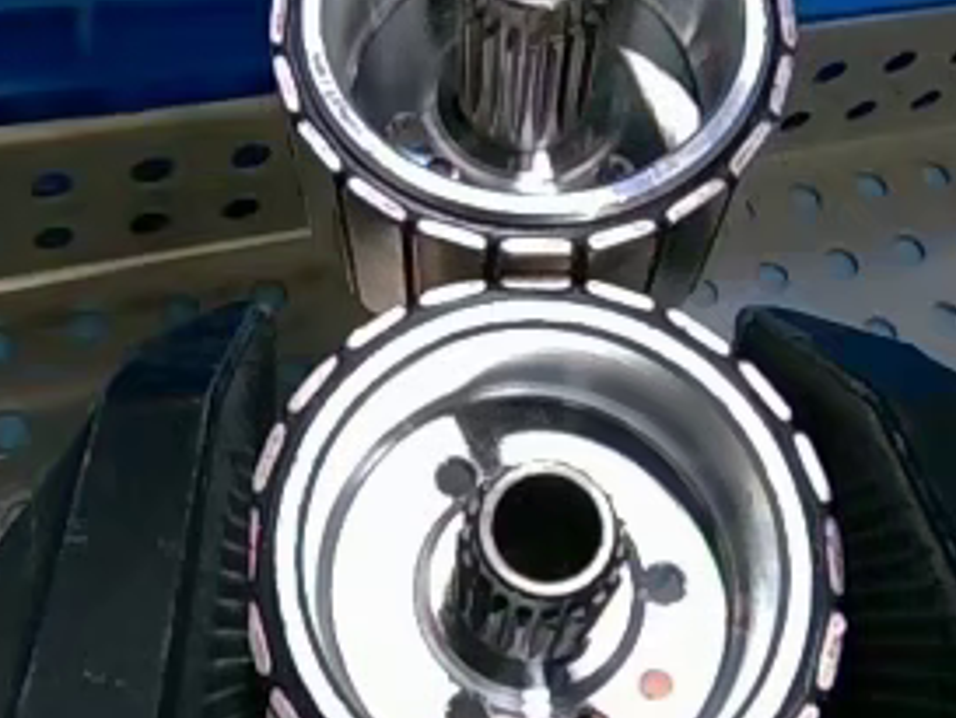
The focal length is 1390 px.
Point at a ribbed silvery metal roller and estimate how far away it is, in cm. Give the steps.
Pixel: (534, 22)
Edges: (275, 71), (790, 58)
Span in the image = √((790 − 275)² + (71 − 58)²) = 515 px
Actual span ≈ 3.5 cm
Distance = focal length × actual span / span in the image = 1390 × 3.5 / 515 = 9.4 cm
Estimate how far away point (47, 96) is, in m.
0.182
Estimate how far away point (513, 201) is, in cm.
9.0
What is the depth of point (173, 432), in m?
0.082
